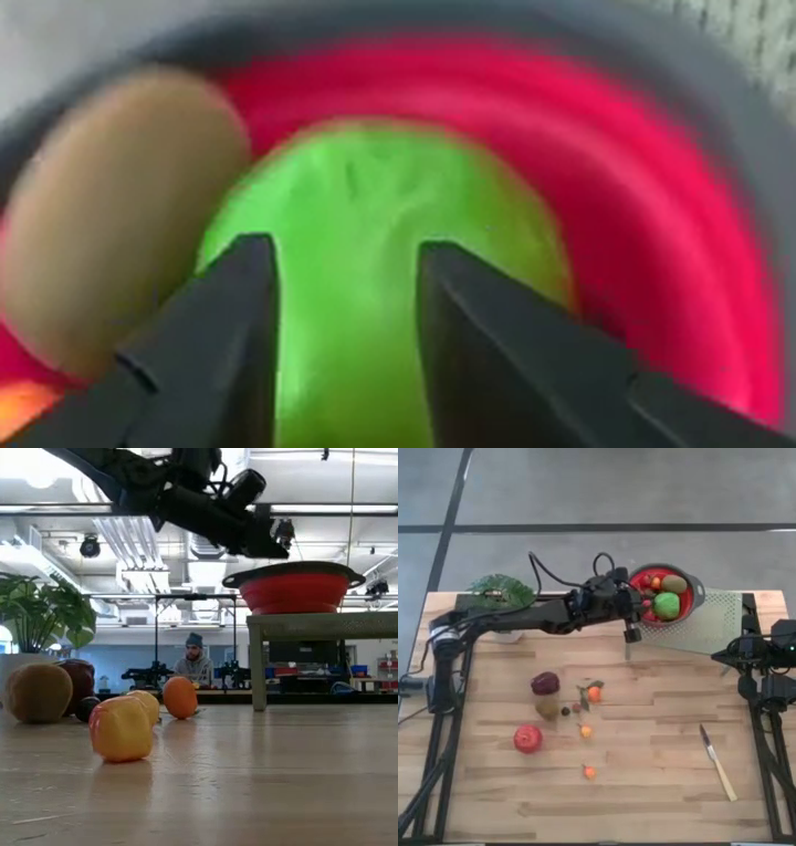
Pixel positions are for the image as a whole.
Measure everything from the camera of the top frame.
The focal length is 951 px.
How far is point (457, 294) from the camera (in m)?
0.090
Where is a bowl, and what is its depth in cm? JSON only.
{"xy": [692, 204], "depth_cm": 15.8}
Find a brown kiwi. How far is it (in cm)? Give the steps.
Position in the image: (109, 204)
Edges: (7, 324), (221, 92)
Apparent size = sqrt((221 - 7)^2 + (324 - 92)^2) = 316 px
Physical size: about 6.9 cm
Distance from the camera = focal length * physical size / apparent size = 951 * 6.9 / 316 = 20.8 cm
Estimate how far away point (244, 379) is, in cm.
7.5
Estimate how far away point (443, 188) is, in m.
0.171
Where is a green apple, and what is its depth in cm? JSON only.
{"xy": [370, 264], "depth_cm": 15.9}
